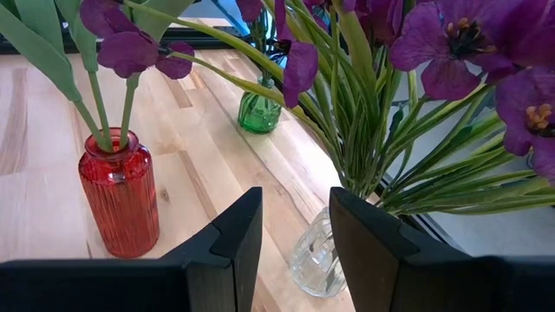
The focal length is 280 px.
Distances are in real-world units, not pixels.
1. How far are the spot at column 191, row 207 and the spot at column 419, row 205 from each other? Use a full sentence.
The distance from the spot at column 191, row 207 to the spot at column 419, row 205 is 9.8 in.
2. Looking at this photo, would you say the spot at column 404, row 185 is nearer to the camera than the spot at column 43, row 116?
yes
3. Camera-to-spot at column 362, row 298 range? Use a full sentence.
Looking through the camera, the spot at column 362, row 298 is about 3.1 in away.
4. Range to the spot at column 138, row 224? Use a full sentence.
The distance from the camera to the spot at column 138, row 224 is 10.0 in.
5. Distance to the spot at column 150, row 109 exceeds distance to the spot at column 419, row 205 by how much? Use a full sentence.
In this image, the spot at column 150, row 109 is behind the spot at column 419, row 205 by roughly 10.7 in.
6. Camera distance of the spot at column 191, row 207? Use a full sentence.
The spot at column 191, row 207 appears at a camera distance of 13.1 in.
